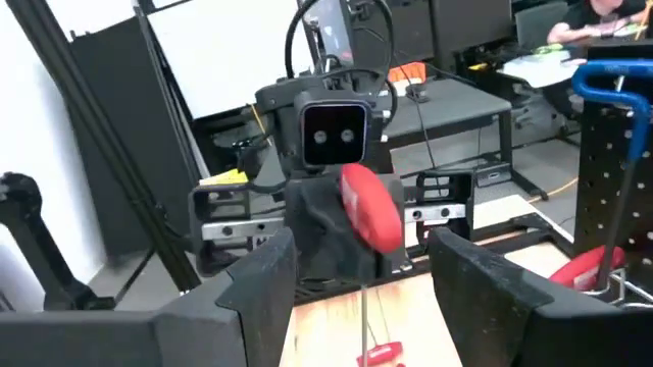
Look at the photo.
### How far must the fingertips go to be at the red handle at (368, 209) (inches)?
approx. 0.8 in

